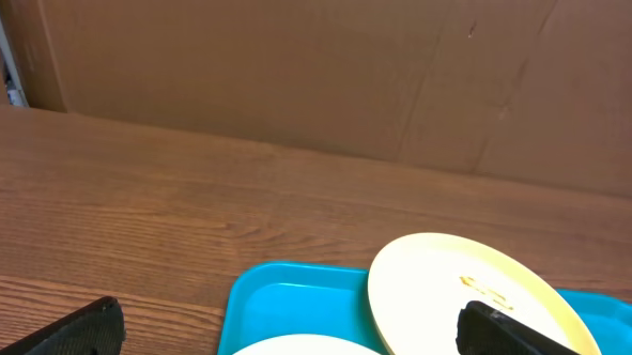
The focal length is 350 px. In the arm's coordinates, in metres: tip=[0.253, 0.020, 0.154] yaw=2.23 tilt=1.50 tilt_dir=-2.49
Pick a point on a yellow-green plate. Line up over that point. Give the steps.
Yellow-green plate: at (450, 299)
Spot straight below the gripper: below the image
Error right in the image: about 0.170 m
Error up in the image: about 0.161 m
Image right, in the arm's axes = (cos(yaw), sin(yaw)) = (cos(2.23), sin(2.23)) = (-0.612, 0.790)
Image up, in the arm's axes = (-sin(yaw), cos(yaw)) = (-0.790, -0.612)
Move = error right * image right + error up * image up = 0.170 * (-0.612, 0.790) + 0.161 * (-0.790, -0.612) = (-0.231, 0.036) m
Target = tip + move = (0.253, 0.020) + (-0.231, 0.036) = (0.022, 0.056) m
Length of the move = sqrt((-0.231)^2 + 0.036^2) = 0.234 m
Lined up before moving (within 0.02 m)? 0.234 >= 0.02, so no
